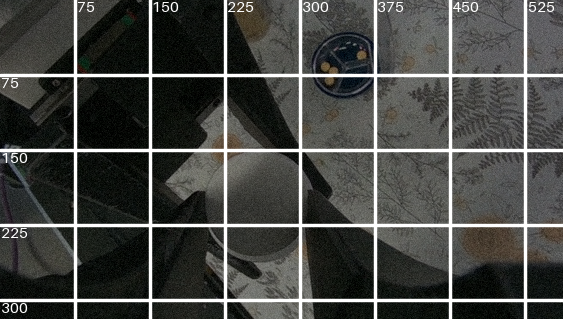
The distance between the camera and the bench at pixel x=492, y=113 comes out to 38.2 cm.
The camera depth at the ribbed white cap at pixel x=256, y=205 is 13.8 cm.
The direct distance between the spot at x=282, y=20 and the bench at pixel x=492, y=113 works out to 25.2 cm.
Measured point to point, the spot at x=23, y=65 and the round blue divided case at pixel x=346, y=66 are 33.5 cm apart.
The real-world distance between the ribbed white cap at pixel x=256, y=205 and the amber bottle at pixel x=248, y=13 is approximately 31.8 cm.
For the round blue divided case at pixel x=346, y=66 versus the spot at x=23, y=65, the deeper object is the round blue divided case at pixel x=346, y=66.
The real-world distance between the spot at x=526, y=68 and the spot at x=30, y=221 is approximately 65.1 cm.
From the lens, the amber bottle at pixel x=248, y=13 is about 40.1 cm away.
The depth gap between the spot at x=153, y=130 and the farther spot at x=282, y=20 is 26.8 cm.
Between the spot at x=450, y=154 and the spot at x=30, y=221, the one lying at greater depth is the spot at x=30, y=221.
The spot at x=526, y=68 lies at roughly 37.7 cm from the camera.
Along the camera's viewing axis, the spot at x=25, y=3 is 8.8 cm out.
